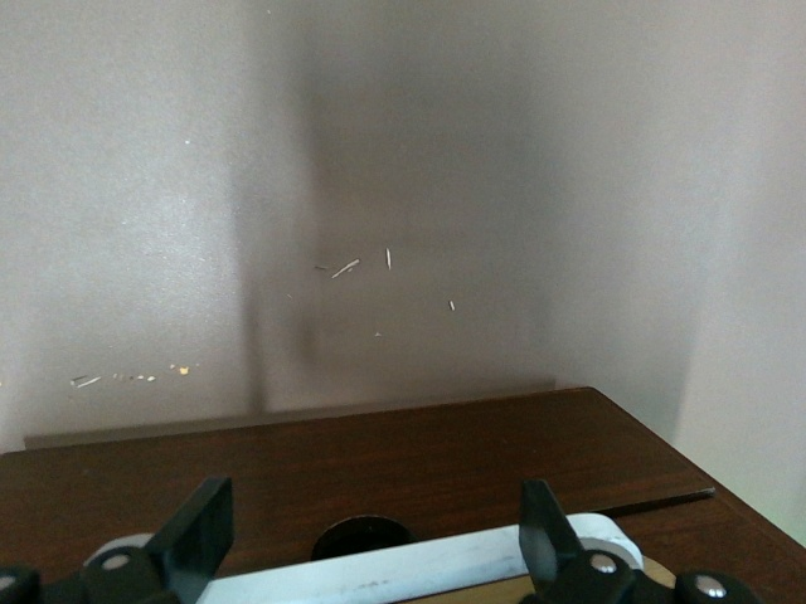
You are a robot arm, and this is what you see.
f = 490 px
Which gripper-frame move puts the fingers right at the white handle seen at (416, 566) in millimetres? Roughly is fine. Positive means right and down and forward.
Answer: 13, 12, -23
